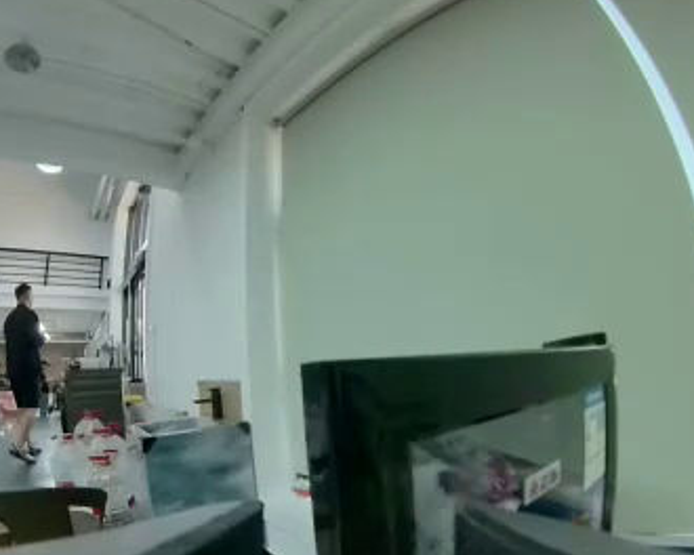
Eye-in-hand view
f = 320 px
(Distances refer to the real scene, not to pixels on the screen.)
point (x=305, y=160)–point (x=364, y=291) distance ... 0.87 m
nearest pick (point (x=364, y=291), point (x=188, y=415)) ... point (x=364, y=291)
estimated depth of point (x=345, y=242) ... 1.44 m
